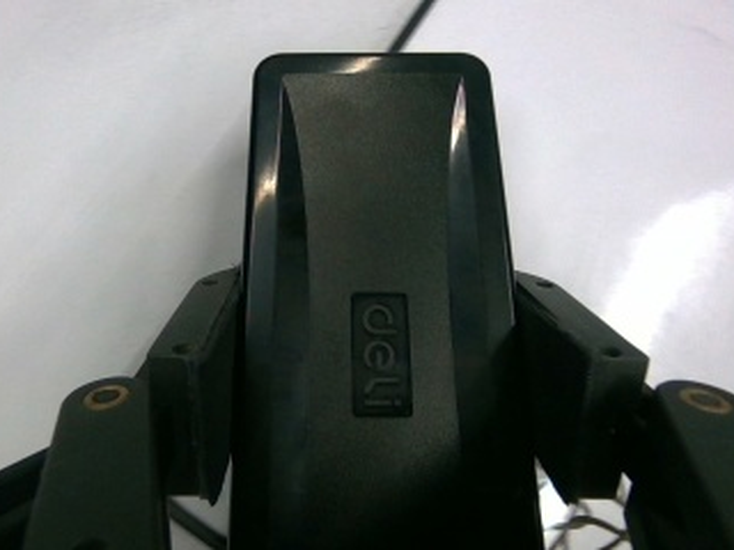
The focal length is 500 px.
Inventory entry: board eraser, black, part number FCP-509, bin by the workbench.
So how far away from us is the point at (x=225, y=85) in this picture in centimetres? I'd estimate 14.1cm.
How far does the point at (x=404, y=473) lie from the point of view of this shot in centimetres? It's roughly 7.3cm from the lens.
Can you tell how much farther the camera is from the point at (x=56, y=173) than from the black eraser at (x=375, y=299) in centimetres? Estimated 4.9cm.
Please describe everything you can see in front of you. My two dark gripper fingers are on either side of a black, rounded rectangular object with glossy edges, a matte middle and the word "deli" on it. Behind it is a pale, shiny surface with a bright reflection on the right. A dark cable-like line shows at the top, and some thin wire-like strands are visible at the lower right.
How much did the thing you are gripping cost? I can't tell its price from this photo.
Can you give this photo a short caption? A black object marked "deli" held between two dark gripper fingers above a white surface.
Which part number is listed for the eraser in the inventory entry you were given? The listed part number is FCP-509.
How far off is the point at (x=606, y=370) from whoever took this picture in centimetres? About 6.6cm.
